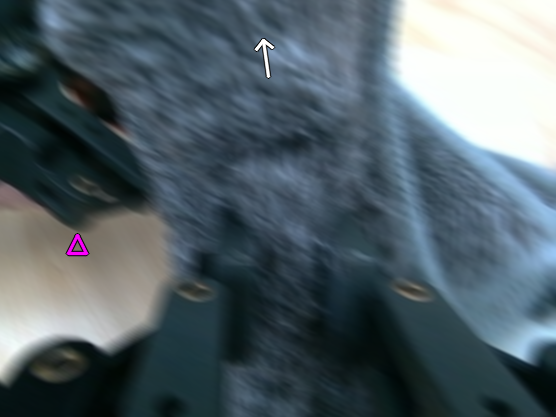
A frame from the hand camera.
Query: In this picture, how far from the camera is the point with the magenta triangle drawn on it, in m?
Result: about 0.238 meters
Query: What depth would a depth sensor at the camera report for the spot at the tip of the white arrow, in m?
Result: about 0.070 meters
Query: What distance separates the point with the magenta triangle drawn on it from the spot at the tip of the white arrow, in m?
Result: about 0.218 meters
